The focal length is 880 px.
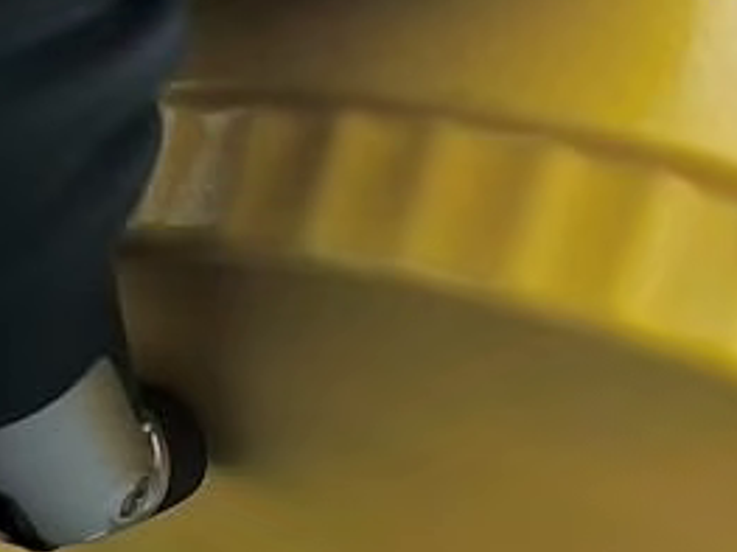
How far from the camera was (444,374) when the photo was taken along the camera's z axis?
97 millimetres

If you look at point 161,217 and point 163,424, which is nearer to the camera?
point 161,217

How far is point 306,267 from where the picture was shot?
79 mm

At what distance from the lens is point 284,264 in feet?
0.264

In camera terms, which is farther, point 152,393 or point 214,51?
point 152,393

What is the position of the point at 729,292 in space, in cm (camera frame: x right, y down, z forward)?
(2.8, 0.1, 6.9)

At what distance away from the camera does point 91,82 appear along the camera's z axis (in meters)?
0.062

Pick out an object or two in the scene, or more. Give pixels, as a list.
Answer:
- underside (676,525)

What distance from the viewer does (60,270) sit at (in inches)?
2.82

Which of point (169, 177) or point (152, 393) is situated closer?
point (169, 177)

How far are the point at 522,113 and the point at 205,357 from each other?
0.184 feet

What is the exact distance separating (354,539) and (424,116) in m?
0.085

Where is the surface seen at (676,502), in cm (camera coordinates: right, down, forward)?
(3.5, 2.6, 10.0)

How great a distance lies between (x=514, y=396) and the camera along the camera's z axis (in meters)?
0.096

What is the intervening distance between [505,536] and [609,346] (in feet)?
0.197

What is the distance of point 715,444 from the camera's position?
88mm

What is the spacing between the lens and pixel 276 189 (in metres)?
0.081

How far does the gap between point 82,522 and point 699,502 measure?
0.070 m
